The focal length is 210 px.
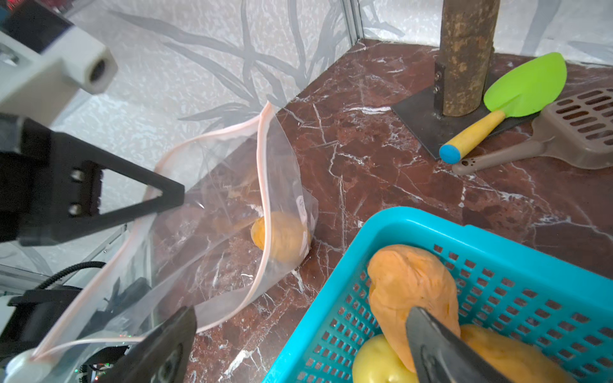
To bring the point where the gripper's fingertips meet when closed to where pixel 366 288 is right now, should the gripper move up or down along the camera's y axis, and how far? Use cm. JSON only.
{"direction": "down", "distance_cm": 2.7}

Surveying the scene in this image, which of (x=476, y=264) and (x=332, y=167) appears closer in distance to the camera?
(x=476, y=264)

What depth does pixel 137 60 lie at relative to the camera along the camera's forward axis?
43.0 cm

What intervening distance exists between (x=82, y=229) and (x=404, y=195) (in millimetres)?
328

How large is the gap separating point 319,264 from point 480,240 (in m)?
0.189

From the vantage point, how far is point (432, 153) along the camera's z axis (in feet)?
1.011

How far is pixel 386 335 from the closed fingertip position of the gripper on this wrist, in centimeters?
10.3

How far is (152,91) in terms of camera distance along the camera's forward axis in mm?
466

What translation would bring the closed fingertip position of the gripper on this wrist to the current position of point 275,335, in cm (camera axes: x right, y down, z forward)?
(-3.0, 11.6, 17.6)

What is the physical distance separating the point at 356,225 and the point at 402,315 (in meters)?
0.160

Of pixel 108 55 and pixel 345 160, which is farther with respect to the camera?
pixel 345 160

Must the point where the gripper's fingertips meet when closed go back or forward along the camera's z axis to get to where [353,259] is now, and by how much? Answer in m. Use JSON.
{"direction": "forward", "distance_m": 0.079}

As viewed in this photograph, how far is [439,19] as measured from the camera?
43.3cm

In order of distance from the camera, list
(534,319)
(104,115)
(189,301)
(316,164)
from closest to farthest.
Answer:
(534,319) → (189,301) → (316,164) → (104,115)

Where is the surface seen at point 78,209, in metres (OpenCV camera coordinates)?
(-0.144, 0.010, 0.140)

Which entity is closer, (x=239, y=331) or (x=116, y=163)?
(x=116, y=163)

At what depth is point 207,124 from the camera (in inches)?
21.86

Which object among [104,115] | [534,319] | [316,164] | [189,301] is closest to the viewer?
[534,319]

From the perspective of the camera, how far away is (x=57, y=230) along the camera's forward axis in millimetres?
132

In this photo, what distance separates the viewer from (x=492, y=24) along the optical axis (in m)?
0.236

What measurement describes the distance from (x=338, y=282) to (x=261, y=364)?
17.5 centimetres

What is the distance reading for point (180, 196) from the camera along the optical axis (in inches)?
7.10

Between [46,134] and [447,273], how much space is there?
0.277 m

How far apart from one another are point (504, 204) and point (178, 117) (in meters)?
0.615

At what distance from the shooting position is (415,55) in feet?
1.467

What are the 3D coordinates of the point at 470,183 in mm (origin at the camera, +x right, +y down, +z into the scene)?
(215, -12, 270)

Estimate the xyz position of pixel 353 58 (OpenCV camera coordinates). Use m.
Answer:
(0.137, -0.315, 0.541)
